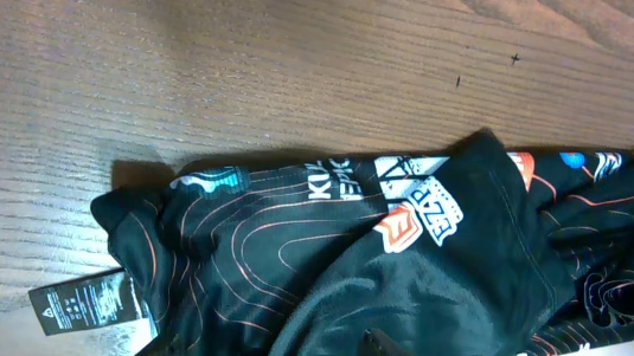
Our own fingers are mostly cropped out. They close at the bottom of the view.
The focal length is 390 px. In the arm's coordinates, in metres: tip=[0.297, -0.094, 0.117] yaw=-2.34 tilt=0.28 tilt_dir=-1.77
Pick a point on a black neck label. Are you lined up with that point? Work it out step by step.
Black neck label: at (91, 302)
Where the gripper would land: (220, 218)
Error right in the picture ≈ -0.071 m
Error up in the picture ≈ -0.053 m
Picture right, in the arm's axes = (cos(yaw), sin(yaw)) = (cos(-2.34), sin(-2.34)) = (-0.696, -0.718)
Picture up, in the arm's axes = (-sin(yaw), cos(yaw)) = (0.718, -0.696)
Move = error right × picture right + error up × picture up = -0.071 × (-0.696, -0.718) + (-0.053) × (0.718, -0.696) = (0.011, 0.088) m
Target = tip + move = (0.297, -0.094) + (0.011, 0.088) = (0.308, -0.006) m
Distance to move = √(0.011² + 0.088²) = 0.089 m
Lined up (within 0.02 m)? 0.089 ≥ 0.02, so no
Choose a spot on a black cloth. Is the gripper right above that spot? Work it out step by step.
Black cloth: at (439, 250)
Where the gripper would land: (220, 218)
Error right in the picture ≈ 0.124 m
Error up in the picture ≈ -0.025 m
Picture right, in the arm's axes = (cos(yaw), sin(yaw)) = (cos(-2.34), sin(-2.34)) = (-0.696, -0.718)
Picture up, in the arm's axes = (-sin(yaw), cos(yaw)) = (0.718, -0.696)
Move = error right × picture right + error up × picture up = 0.124 × (-0.696, -0.718) + (-0.025) × (0.718, -0.696) = (-0.104, -0.072) m
Target = tip + move = (0.297, -0.094) + (-0.104, -0.072) = (0.193, -0.166) m
Distance to move = √((-0.104)² + (-0.072)²) = 0.126 m
Lined up (within 0.02 m)? 0.126 ≥ 0.02, so no
